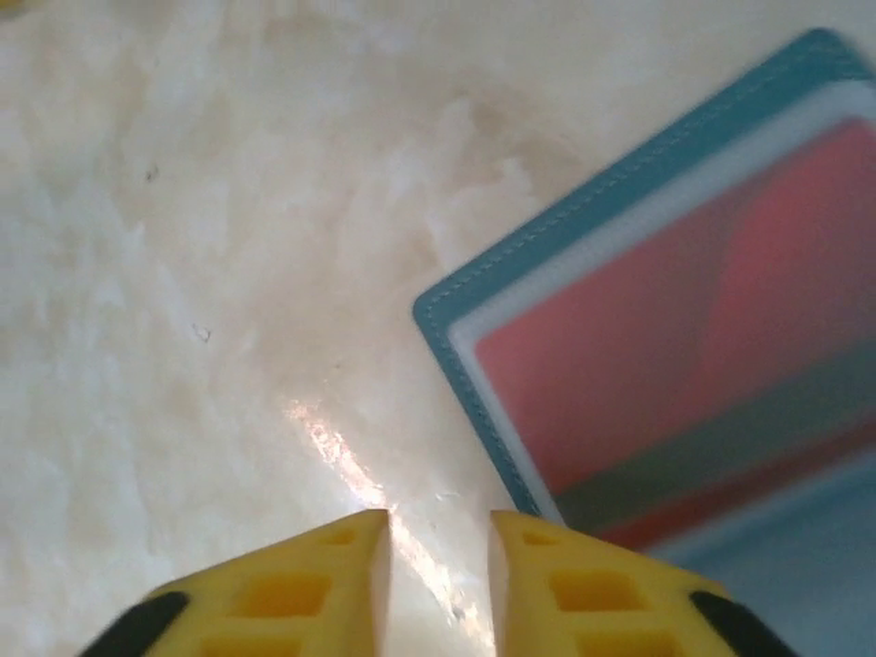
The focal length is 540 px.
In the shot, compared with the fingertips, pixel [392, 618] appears lower.
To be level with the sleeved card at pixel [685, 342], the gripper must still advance 0.032 m.
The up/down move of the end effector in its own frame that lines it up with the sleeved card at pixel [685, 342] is 0.021 m up.
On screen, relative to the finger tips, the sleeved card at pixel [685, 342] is higher.
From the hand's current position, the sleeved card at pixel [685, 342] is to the right.
